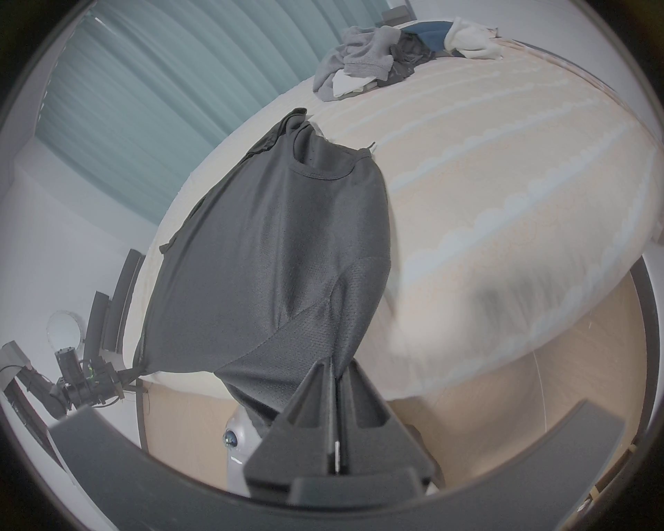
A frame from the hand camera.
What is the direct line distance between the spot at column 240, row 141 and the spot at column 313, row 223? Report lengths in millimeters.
I get 708 millimeters.
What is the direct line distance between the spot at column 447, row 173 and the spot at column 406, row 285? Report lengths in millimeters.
I get 104 millimeters.
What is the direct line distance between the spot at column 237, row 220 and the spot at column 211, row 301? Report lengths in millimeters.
I get 116 millimeters.
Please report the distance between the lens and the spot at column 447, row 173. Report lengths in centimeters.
The camera is 12.4 centimeters from the spot at column 447, row 173.
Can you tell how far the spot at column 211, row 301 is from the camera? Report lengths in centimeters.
The depth is 18.8 centimeters.
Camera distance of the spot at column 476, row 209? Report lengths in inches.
Depth: 4.0 inches.
